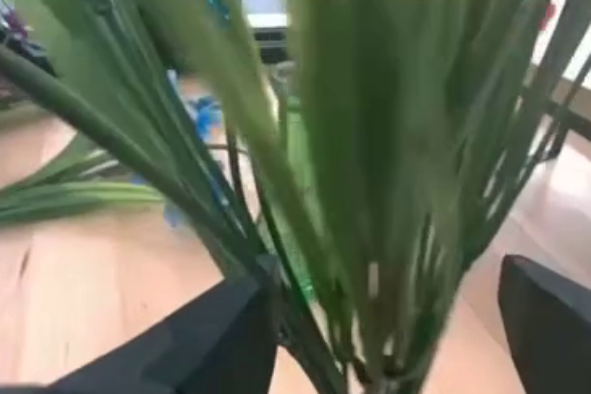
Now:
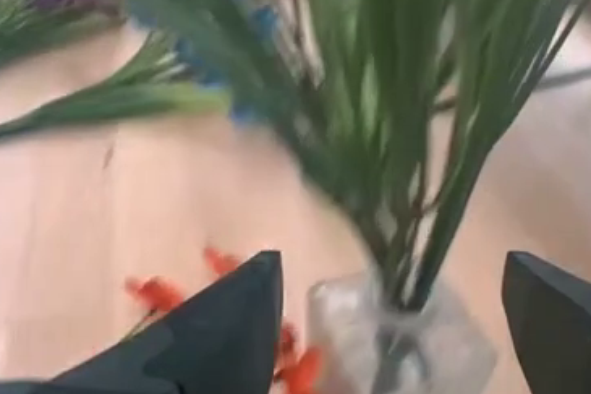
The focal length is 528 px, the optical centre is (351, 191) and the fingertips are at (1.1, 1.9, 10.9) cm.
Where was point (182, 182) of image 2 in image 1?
[107, 293]
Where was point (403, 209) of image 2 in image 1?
[371, 365]
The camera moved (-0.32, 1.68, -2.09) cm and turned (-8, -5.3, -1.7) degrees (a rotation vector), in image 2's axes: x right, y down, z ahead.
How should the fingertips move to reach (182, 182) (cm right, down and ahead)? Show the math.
Same point in image 1: (107, 293)
Lens distortion: small
Corrected for the turn = (107, 293) rotated by (8, 5.3, 1.7) degrees = (166, 210)
Parallax in y = 210 − 182 = 28 px
Pixels from centre = 210 − 191 = 19 px
Depth = (focal length × move down − pixels from centre × move ahead) ÷ parallax = (528 × 1.68 − 19 × (-2.09)) ÷ 28 = (887.04 − (-39.71)) ÷ 28 = 926.75 ÷ 28 = 33.1 cm
Right of the camera = (x − centre x) × depth ÷ focal length = (182 − 351) × 33.1 ÷ 528 = -10.6 cm
Down from the camera = (y − centre y) × depth ÷ focal length = (182 − 191) × 33.1 ÷ 528 = -0.6 cm
From the fingertips = (right, down, depth) − fingertips = (-10.6, -0.6, 33.1) − (1.1, 1.9, 10.9) = (-11.7, -2.5, 22.2) cm
Would closing now pinch that exact spot? no
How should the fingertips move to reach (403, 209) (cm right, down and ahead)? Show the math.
Same point in image 1: (371, 365)
Lens distortion: small
Corrected for the turn = (371, 365) rotated by (8, 5.3, 1.7) degrees = (415, 288)
Parallax in y = 288 − 209 = 79 px
Pixels from centre = 288 − 191 = 97 px
Depth = (focal length × move down − pixels from centre × move ahead) ÷ parallax = (528 × 1.68 − 97 × (-2.09)) ÷ 79 = (887.04 − (-202.73)) ÷ 79 = 1089.77 ÷ 79 = 13.8 cm
Right of the camera = (x − centre x) × depth ÷ focal length = (403 − 351) × 13.8 ÷ 528 = 1.4 cm
Down from the camera = (y − centre y) × depth ÷ focal length = (209 − 191) × 13.8 ÷ 528 = 0.5 cm
From the fingertips = (right, down, depth) − fingertips = (1.4, 0.5, 13.8) − (1.1, 1.9, 10.9) = (0.3, -1.4, 2.9) cm
Would closing now pinch that exact spot? no
